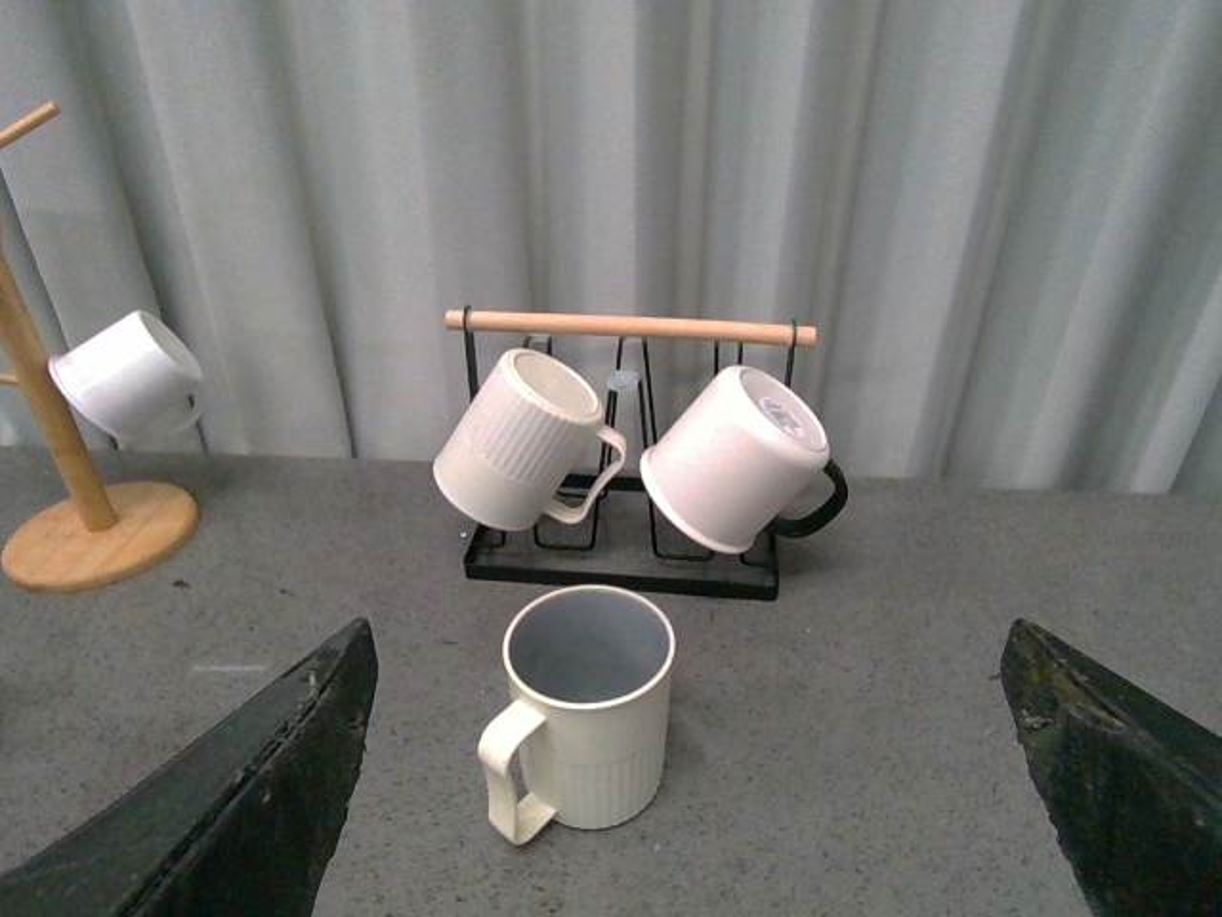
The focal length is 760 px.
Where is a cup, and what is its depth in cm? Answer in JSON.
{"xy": [587, 650], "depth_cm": 42.0}
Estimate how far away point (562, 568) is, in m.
0.562
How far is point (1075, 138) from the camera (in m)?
0.560
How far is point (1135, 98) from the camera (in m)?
0.522
